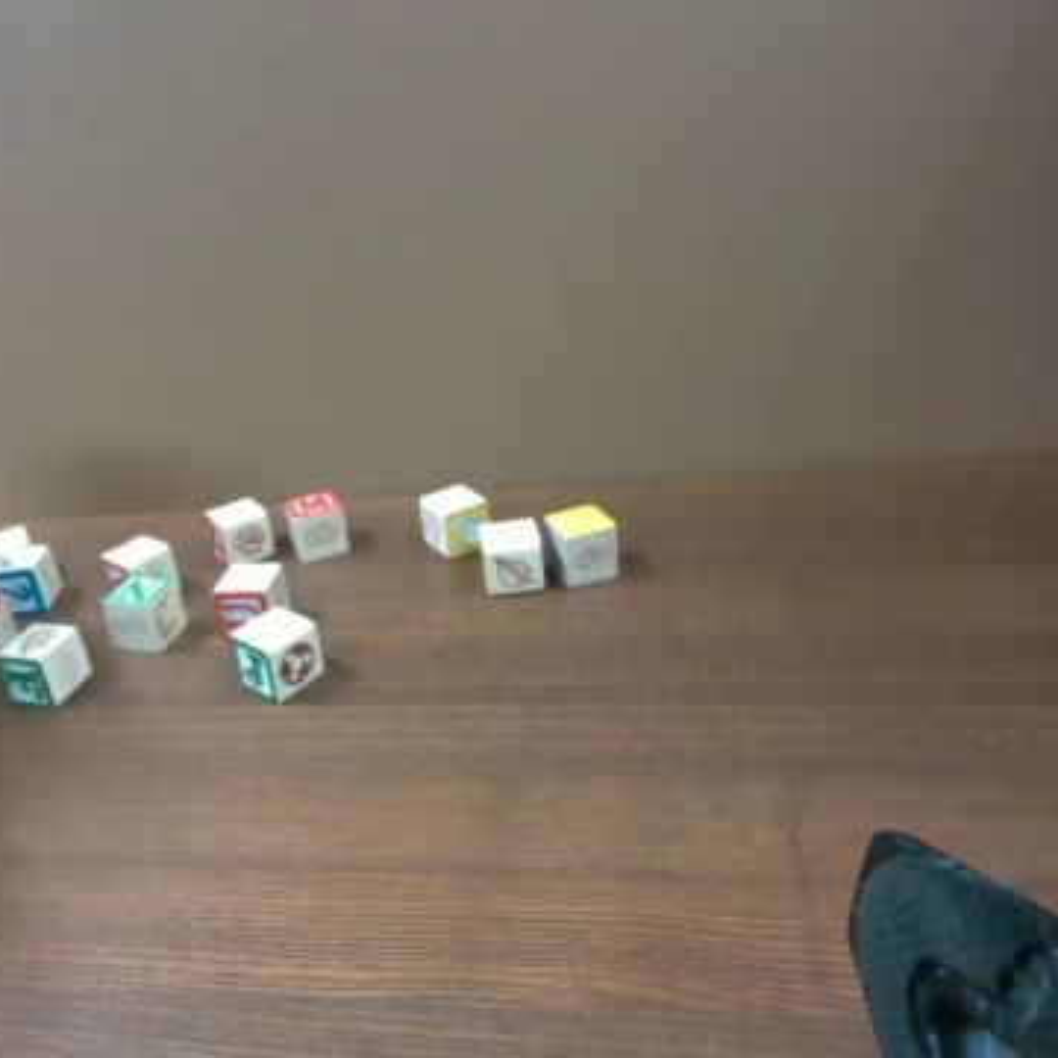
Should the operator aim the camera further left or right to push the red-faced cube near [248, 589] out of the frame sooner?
right
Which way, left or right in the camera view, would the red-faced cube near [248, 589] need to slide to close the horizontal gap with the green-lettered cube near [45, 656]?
left
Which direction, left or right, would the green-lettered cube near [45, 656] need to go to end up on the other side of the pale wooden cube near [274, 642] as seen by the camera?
right
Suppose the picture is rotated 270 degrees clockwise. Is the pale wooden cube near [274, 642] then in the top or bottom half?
bottom
